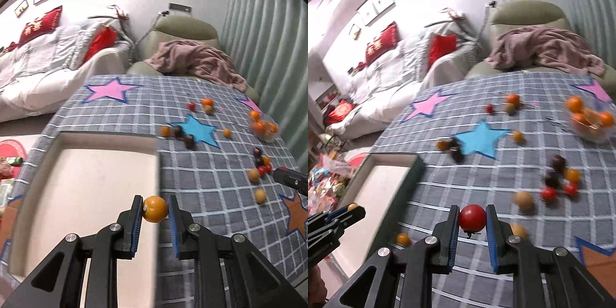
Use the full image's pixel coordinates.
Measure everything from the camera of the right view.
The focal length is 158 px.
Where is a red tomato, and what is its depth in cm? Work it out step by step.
Pixel: (472, 217)
Edges: (463, 207), (481, 230)
Size in pixels = sqrt((481 - 463)^2 + (230 - 207)^2) = 29 px
True size: about 2.0 cm
Distance = focal length * true size / size in pixels = 158 * 2.0 / 29 = 10.9 cm
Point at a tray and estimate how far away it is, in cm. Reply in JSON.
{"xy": [420, 162], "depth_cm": 30.7}
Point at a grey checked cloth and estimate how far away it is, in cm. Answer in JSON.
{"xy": [501, 160], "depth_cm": 27.5}
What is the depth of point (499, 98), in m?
0.412
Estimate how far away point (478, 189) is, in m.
0.252
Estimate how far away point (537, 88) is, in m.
0.398
